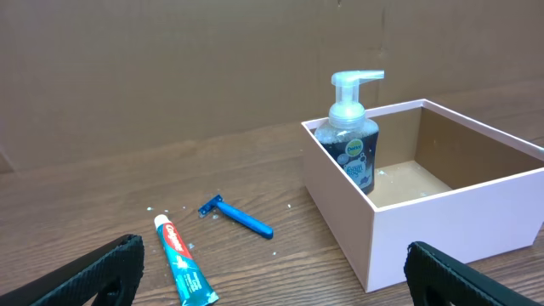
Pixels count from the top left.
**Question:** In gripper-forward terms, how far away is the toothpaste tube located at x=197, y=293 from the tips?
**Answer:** 0.109 meters

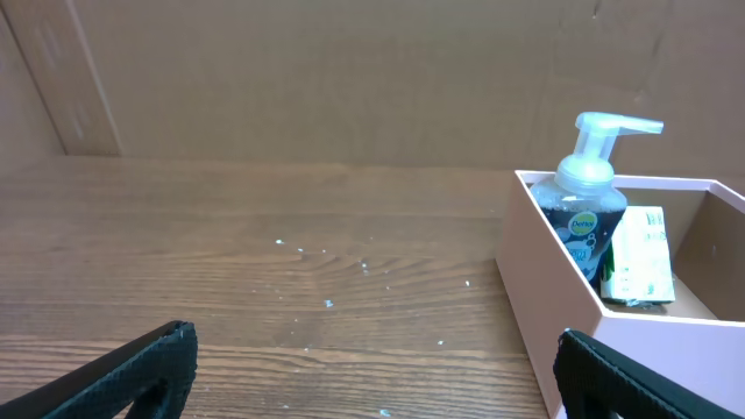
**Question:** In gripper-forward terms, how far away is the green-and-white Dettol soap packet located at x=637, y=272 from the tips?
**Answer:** 0.205 meters

